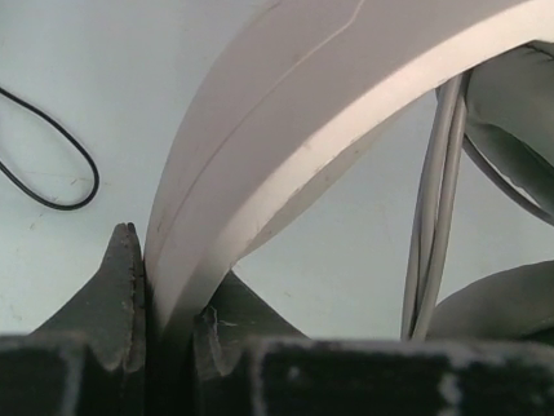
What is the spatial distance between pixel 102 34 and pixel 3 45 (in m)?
0.08

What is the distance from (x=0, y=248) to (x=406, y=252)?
13.97 inches

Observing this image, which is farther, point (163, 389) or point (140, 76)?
point (140, 76)

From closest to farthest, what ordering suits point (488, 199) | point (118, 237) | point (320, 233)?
1. point (118, 237)
2. point (320, 233)
3. point (488, 199)

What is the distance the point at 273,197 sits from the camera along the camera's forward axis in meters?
0.08

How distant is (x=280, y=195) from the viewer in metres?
0.08

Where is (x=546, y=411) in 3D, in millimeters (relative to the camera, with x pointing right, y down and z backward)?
(15, 12, -36)

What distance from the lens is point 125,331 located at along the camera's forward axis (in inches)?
3.08

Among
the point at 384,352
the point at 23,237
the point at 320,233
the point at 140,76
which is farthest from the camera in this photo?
the point at 320,233

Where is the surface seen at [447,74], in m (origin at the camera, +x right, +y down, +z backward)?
(0.023, -0.018, -0.079)

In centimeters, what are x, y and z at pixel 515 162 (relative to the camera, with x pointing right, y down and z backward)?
(6.1, -1.2, -15.5)

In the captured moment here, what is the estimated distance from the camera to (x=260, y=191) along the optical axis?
8.2 cm

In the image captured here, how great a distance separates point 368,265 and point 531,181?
364 mm

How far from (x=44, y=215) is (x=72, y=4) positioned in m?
0.19

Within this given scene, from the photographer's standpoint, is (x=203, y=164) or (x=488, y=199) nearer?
(x=203, y=164)

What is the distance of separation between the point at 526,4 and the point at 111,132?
0.38m

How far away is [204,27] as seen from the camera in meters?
0.50

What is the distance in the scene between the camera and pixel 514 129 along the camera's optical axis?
143 millimetres

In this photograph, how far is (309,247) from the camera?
0.49 meters

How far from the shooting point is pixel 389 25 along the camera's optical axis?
0.278 ft

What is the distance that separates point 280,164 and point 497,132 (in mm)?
93

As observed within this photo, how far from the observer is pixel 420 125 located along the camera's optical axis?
607 mm

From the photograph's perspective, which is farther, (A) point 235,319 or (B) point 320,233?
(B) point 320,233
